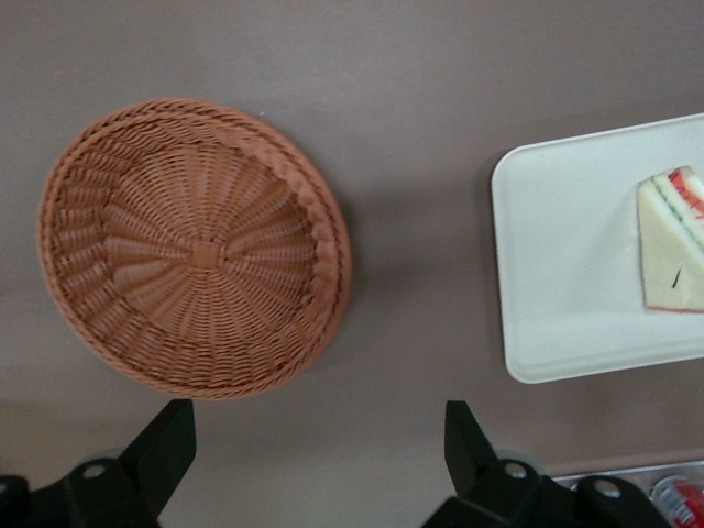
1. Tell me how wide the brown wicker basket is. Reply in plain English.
Around 290mm, I'd say.
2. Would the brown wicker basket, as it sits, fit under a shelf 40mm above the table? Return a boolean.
False
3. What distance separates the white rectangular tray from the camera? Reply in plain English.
It's roughly 464mm from the lens.
